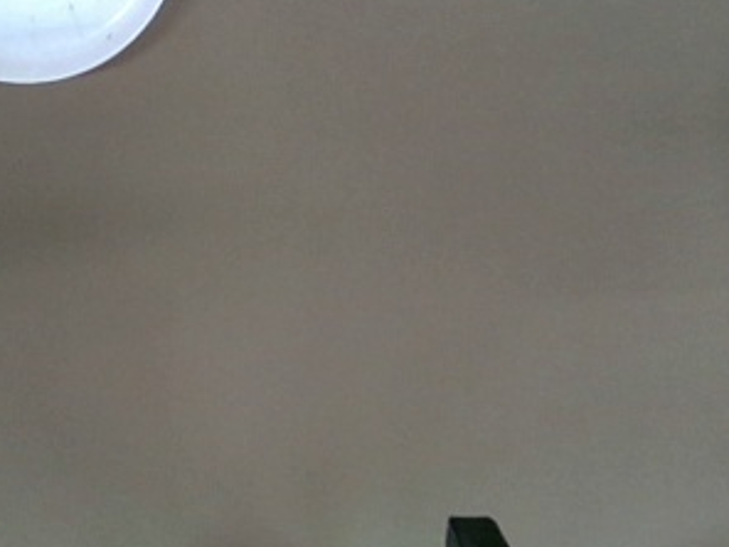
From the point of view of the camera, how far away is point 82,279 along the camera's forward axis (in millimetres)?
598

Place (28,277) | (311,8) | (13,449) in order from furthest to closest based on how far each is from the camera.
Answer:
(13,449) > (28,277) > (311,8)

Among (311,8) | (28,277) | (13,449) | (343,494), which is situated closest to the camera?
(311,8)

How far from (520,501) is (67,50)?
441 millimetres

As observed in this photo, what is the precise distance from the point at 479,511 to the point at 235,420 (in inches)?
7.42

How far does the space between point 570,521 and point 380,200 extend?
0.943 feet

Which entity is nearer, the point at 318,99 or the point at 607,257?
the point at 318,99

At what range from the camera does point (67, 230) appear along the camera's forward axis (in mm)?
582

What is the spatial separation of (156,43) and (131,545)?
1.222 ft

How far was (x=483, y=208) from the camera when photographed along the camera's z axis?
0.605 meters

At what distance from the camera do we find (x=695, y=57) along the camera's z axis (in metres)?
0.576

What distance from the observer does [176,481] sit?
0.677m

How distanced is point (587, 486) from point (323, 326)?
22.7 centimetres

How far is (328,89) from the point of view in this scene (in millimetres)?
560

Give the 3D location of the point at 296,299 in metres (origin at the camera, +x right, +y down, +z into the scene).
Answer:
(-0.045, 0.016, 0.621)

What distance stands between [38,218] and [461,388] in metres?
0.301

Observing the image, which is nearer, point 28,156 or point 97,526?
point 28,156

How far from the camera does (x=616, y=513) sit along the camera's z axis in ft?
2.373

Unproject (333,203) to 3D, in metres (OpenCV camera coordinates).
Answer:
(-0.020, -0.044, 0.593)

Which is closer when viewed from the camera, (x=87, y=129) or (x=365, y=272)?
(x=87, y=129)

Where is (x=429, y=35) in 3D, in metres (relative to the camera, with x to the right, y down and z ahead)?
(0.037, -0.138, 0.552)

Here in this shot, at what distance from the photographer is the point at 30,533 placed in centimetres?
68.5

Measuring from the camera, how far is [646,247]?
0.629 meters
